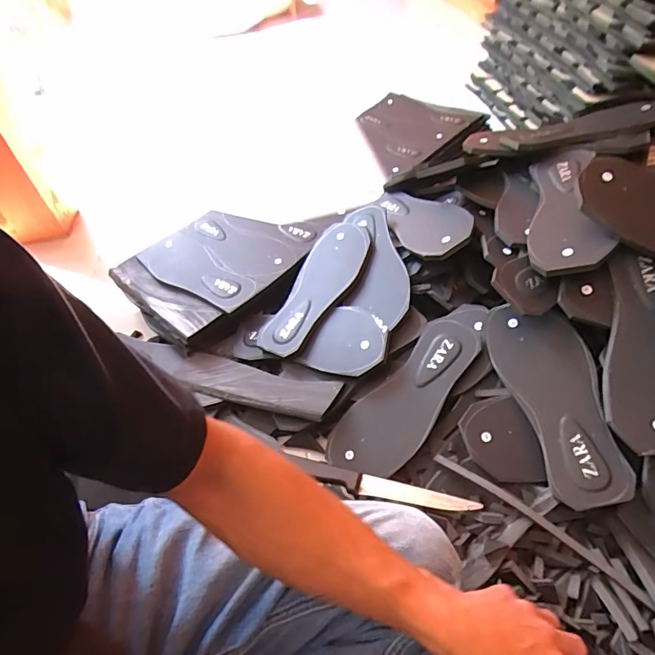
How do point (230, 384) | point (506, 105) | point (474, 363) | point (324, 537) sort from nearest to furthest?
point (324, 537) < point (474, 363) < point (230, 384) < point (506, 105)

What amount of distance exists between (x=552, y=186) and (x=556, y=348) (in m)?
0.24

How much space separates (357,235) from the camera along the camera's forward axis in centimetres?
71.2

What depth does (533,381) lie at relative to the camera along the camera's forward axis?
536mm

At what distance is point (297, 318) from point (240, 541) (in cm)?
37.8

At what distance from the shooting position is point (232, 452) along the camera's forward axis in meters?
0.32

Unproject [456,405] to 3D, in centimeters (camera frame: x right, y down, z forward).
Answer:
(16.8, 10.1, 56.9)

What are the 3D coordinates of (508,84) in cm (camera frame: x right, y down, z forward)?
(46.1, -61.8, 112.8)

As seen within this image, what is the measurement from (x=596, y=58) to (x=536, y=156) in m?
0.34

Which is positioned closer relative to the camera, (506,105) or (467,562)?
(467,562)

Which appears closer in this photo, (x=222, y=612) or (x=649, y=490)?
(x=222, y=612)

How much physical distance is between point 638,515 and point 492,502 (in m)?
0.14

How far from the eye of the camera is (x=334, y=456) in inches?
22.40

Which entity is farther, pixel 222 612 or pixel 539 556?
pixel 539 556

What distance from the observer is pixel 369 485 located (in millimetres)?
524

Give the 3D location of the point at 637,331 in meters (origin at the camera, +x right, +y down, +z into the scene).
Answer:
(0.343, 0.005, 0.486)

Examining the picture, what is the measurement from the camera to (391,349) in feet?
2.04

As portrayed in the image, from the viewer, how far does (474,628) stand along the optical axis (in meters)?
0.31

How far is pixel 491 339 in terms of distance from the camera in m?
0.57

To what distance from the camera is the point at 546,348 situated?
54.2 centimetres

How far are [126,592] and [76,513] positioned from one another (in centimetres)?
11.4

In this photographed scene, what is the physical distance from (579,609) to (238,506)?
14.44 inches

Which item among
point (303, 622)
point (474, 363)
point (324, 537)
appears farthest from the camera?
point (474, 363)
